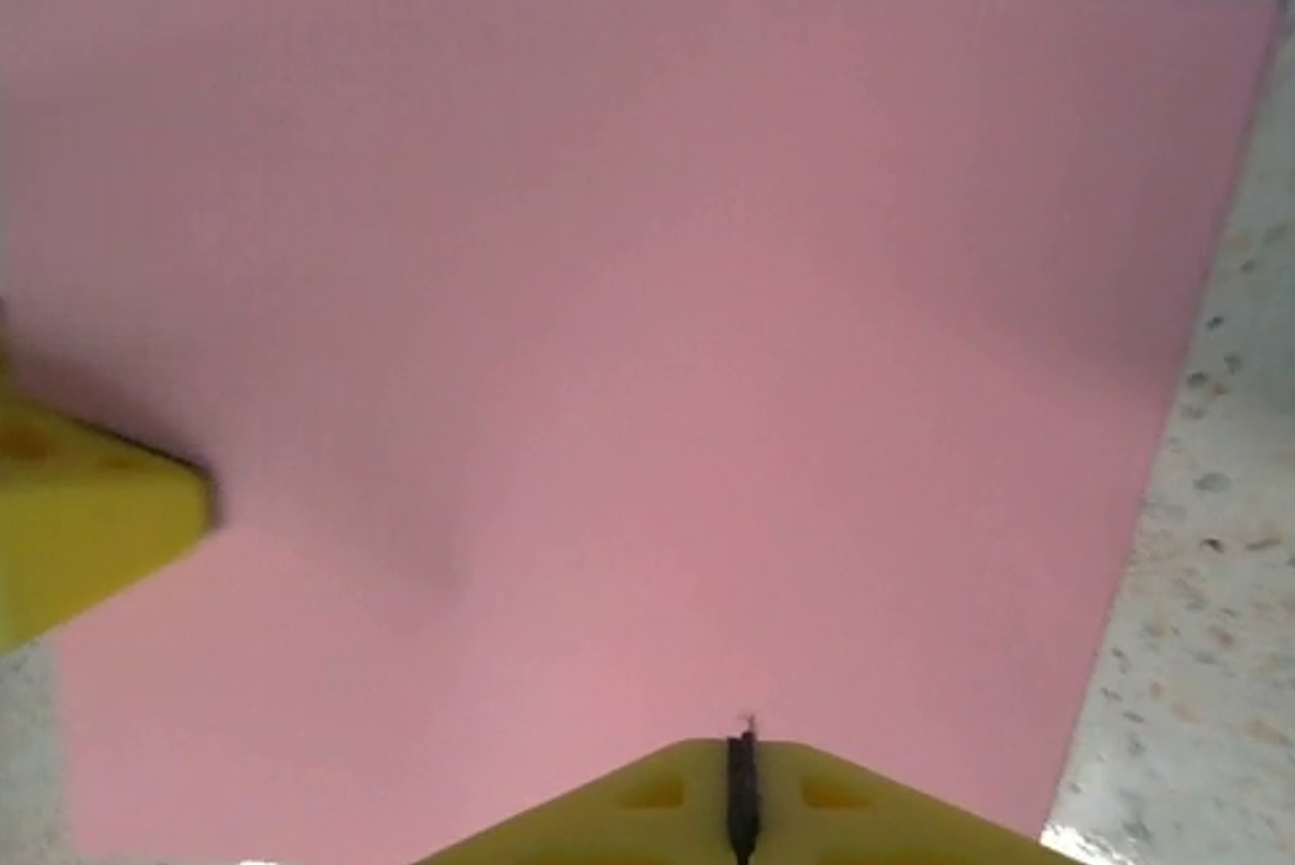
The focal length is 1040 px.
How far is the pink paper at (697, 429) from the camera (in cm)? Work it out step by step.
Real size ≈ 18.1 cm
Edge pixels: (14, 338), (1141, 488)
Apparent size = √((1141 − 14)² + (488 − 338)²) = 1137 px
Distance = focal length × real size ÷ apparent size = 1040 × 18.1 ÷ 1137 = 16.6 cm
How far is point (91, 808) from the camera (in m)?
0.204
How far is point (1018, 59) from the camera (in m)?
0.143
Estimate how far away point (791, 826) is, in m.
0.073
